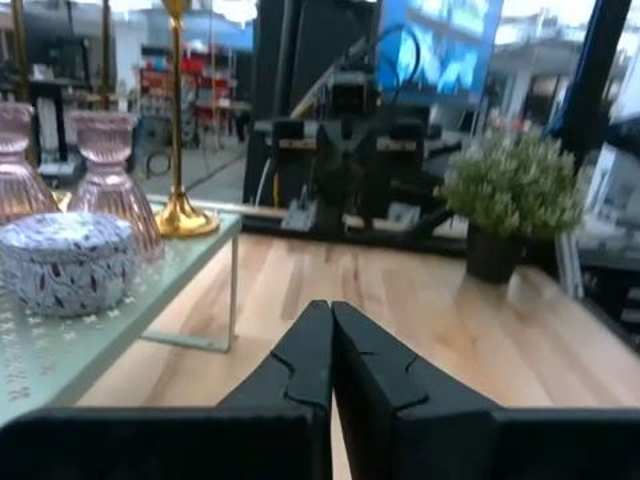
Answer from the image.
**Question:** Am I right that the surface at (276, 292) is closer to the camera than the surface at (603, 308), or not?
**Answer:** Yes

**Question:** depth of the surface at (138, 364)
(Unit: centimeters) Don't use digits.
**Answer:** Thirty-seven centimetres

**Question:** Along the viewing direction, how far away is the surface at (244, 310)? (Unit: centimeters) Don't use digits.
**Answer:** Forty-eight centimetres

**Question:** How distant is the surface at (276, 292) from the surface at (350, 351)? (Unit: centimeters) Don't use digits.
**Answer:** Forty-five centimetres

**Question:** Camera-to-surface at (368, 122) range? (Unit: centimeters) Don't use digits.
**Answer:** Fifty-five centimetres

